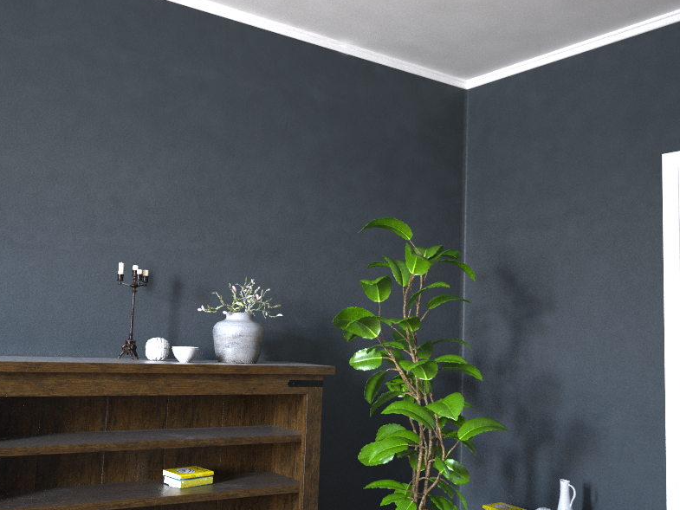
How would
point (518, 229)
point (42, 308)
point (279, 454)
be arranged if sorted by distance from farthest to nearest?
point (518, 229)
point (279, 454)
point (42, 308)

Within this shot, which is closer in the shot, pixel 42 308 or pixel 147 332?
pixel 42 308

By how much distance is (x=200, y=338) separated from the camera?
3.79 metres

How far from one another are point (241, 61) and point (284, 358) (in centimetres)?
159

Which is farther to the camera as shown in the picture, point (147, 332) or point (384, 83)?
point (384, 83)

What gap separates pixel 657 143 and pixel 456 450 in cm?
215

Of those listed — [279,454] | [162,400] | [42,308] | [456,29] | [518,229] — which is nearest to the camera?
[42,308]

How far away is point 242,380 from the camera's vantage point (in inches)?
135

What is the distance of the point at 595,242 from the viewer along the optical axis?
4162 millimetres

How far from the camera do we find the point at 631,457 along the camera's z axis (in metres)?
3.89

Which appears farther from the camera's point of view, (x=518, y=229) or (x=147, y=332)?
(x=518, y=229)

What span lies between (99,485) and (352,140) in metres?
2.30

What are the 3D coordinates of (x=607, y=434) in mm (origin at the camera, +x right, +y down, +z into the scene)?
(1363, 914, 4005)

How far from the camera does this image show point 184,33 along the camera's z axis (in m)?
3.84

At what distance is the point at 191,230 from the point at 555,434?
225 centimetres

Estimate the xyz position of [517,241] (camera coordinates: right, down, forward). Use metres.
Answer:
(1.05, -0.08, 4.59)

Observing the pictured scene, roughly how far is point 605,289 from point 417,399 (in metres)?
1.25

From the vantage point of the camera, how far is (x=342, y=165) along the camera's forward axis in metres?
4.39

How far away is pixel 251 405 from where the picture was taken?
153 inches

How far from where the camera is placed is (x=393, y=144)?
15.2 ft

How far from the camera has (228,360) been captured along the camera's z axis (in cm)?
353

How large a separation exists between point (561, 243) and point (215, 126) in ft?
6.60

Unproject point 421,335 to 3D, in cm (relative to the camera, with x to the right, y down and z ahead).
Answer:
(49, 48, 467)
